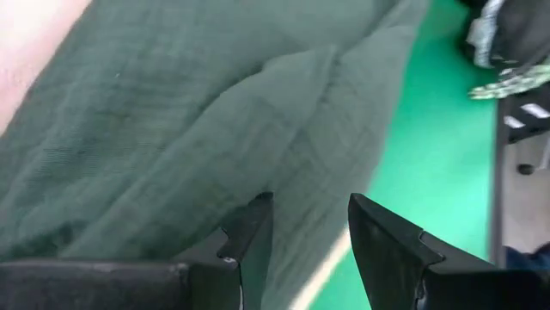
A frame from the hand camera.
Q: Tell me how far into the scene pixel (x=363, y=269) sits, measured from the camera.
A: approximately 8.8 cm
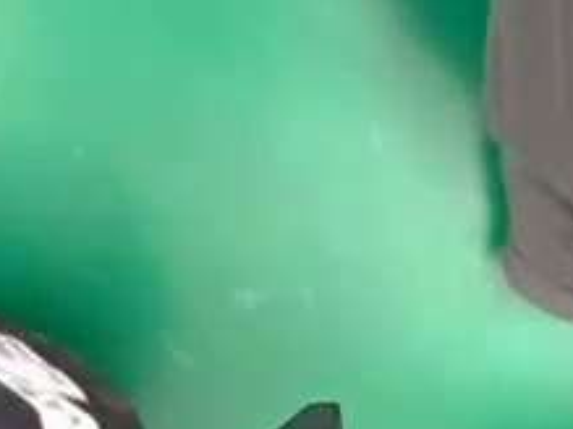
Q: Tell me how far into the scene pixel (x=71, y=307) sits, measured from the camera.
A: approximately 21.2 cm
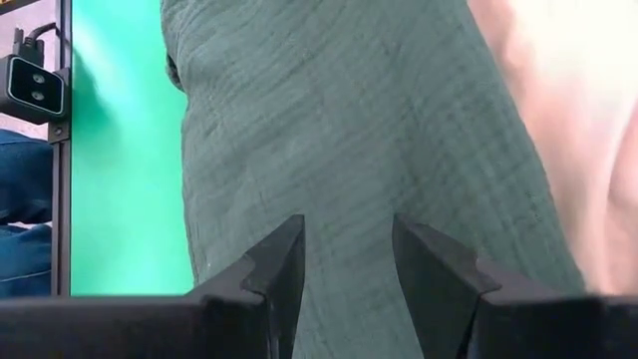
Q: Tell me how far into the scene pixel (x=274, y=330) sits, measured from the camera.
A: approximately 6.8 cm
